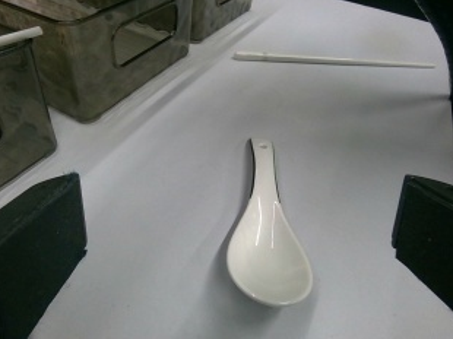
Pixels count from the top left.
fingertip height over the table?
0.078 meters

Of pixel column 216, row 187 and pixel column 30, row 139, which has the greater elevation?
pixel column 30, row 139

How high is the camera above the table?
0.163 meters

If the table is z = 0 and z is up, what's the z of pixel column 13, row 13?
0.072 meters

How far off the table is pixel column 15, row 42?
0.076 meters

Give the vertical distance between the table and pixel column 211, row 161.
0.000 meters

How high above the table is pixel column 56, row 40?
0.064 meters

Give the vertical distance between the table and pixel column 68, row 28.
0.074 meters

